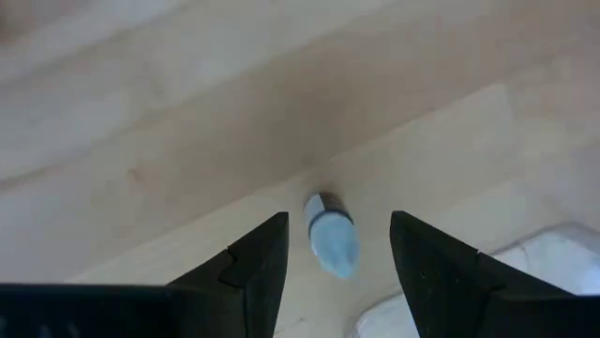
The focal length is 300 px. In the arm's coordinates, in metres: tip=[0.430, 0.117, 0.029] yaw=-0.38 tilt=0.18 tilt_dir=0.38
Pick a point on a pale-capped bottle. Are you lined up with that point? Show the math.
Pale-capped bottle: at (330, 236)
Spot straight below the gripper: (313, 193)
Offset right in the picture ≈ 0.004 m
Offset up in the picture ≈ -0.013 m
Picture right, in the arm's axes = (cos(yaw), sin(yaw)) = (cos(-0.38), sin(-0.38)) = (0.929, -0.371)
Picture up, in the arm's axes = (-sin(yaw), cos(yaw)) = (0.371, 0.929)
Move = offset right * picture right + offset up * picture up = 0.004 * (0.929, -0.371) + (-0.013) * (0.371, 0.929) = (-0.001, -0.014) m
Target = tip + move = (0.430, 0.117) + (-0.001, -0.014) = (0.429, 0.103) m
Distance to move = sqrt((-0.001)^2 + (-0.014)^2) = 0.014 m
Lined up (within 0.02 m)? 0.014 < 0.02, so yes
